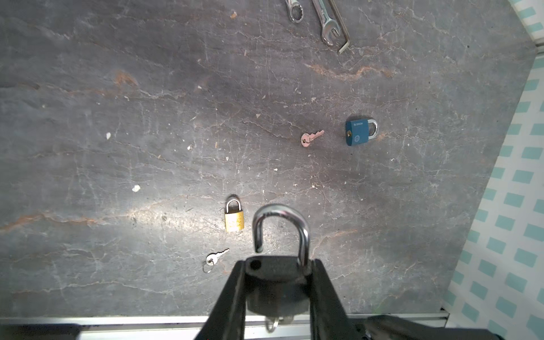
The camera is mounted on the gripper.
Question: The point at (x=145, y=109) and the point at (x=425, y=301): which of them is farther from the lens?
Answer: point at (x=425, y=301)

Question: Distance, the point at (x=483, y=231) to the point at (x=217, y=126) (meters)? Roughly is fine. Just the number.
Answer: 0.74

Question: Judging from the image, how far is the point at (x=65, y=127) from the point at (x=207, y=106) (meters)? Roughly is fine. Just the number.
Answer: 0.14

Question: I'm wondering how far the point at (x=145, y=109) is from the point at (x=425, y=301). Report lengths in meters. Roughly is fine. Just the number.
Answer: 0.72

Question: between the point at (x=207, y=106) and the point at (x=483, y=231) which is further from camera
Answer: point at (x=483, y=231)

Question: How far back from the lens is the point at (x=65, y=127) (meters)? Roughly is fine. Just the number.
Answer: 0.19

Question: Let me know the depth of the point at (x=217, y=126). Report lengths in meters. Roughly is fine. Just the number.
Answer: 0.24

